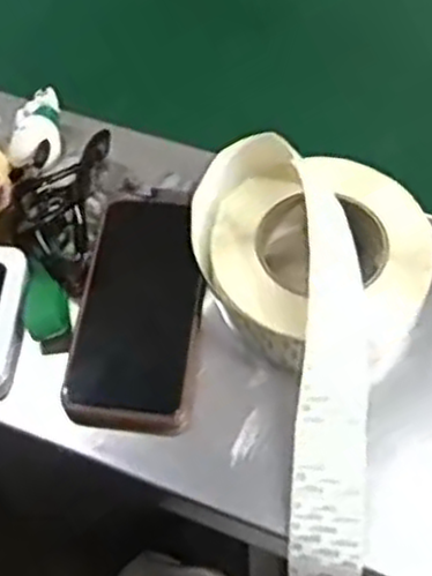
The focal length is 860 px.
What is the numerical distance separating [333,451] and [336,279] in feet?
0.323

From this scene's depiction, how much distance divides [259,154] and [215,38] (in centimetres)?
41.6

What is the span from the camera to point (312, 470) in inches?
19.52

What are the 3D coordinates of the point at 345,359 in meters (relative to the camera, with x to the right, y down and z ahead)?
(0.075, 0.041, 0.511)

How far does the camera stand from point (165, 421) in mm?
527

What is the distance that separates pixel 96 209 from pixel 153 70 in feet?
1.263

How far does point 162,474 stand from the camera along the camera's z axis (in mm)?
513

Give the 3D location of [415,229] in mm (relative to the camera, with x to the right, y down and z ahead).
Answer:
(127, -38, 555)

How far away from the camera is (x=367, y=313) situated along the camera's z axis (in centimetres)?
52.0

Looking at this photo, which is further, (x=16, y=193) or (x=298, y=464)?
(x=16, y=193)

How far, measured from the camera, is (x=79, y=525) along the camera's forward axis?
112.3cm

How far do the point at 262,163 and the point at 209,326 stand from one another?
0.112m

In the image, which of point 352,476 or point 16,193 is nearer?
point 352,476

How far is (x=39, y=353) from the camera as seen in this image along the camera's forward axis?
0.566 meters

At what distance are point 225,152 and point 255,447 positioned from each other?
0.620 ft

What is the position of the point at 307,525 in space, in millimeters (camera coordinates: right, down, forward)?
(50, 130, 493)

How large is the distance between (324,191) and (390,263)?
6.1cm

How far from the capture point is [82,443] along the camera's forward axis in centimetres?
53.1

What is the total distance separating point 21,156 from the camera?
1.990ft

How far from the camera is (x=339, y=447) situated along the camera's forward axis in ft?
1.649
